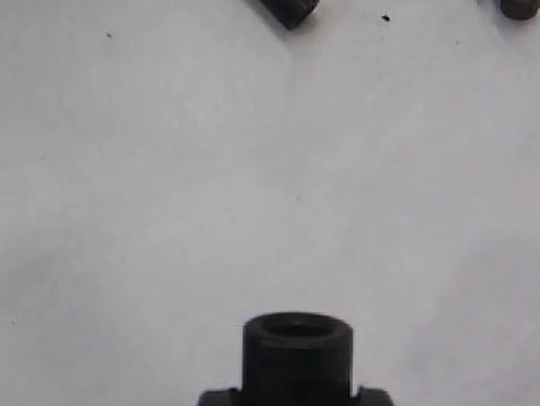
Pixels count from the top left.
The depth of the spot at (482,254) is 31.0 centimetres.
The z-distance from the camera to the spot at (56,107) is 29.3 centimetres.
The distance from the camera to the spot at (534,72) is 31.7 centimetres.
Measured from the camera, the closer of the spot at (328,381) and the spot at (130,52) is the spot at (328,381).
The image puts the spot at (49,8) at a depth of 29.5 centimetres.
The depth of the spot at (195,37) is 30.1 centimetres.
